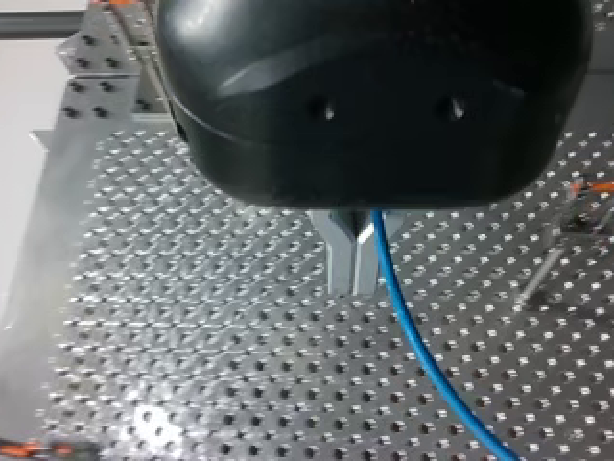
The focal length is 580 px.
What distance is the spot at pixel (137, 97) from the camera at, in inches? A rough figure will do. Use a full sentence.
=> In this image, the depth of the spot at pixel (137, 97) is roughly 22 inches.
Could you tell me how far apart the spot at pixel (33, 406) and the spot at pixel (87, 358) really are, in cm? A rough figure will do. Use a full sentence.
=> The straight-line distance between the spot at pixel (33, 406) and the spot at pixel (87, 358) is 5 centimetres.
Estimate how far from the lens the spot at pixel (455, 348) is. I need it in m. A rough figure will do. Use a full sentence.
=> Looking through the camera, the spot at pixel (455, 348) is about 0.43 metres away.
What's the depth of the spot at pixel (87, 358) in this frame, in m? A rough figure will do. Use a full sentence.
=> Along the camera's viewing axis, the spot at pixel (87, 358) is 0.45 metres out.
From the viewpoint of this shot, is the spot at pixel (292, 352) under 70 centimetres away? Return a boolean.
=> true
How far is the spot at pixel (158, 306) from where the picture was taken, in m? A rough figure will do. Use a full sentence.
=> The spot at pixel (158, 306) sits 0.46 metres from the camera.
